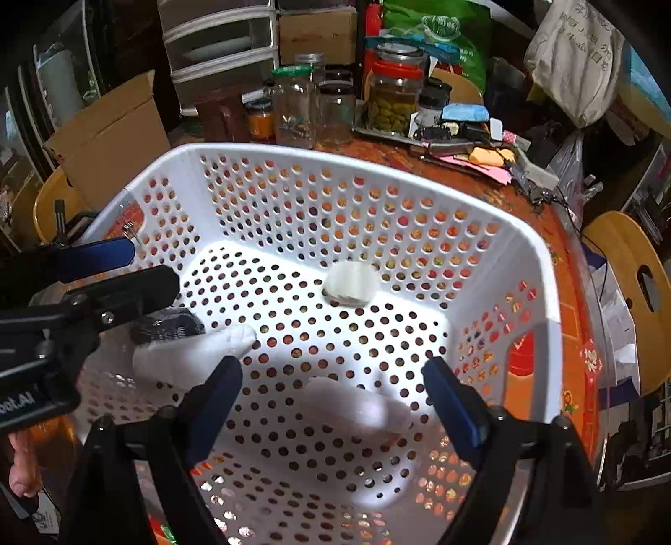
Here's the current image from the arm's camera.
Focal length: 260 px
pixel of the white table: White table not visible
